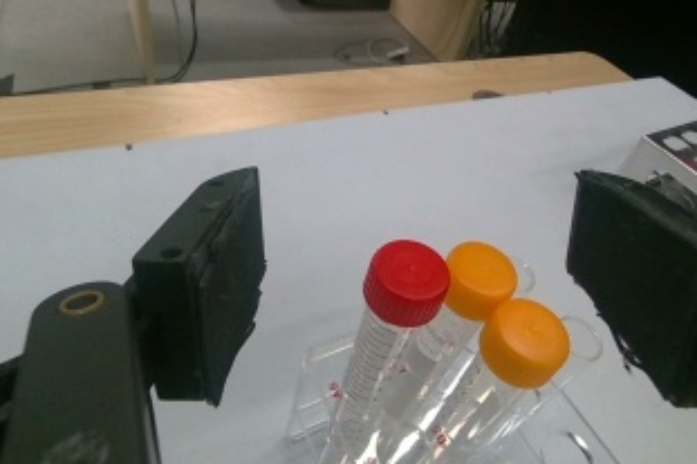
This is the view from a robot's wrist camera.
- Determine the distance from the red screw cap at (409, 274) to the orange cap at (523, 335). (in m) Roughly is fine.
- 0.03m.
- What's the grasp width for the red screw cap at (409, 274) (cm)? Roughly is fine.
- 2cm.
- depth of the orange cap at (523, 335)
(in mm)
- 121mm.
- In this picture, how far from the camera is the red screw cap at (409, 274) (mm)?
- 121mm.
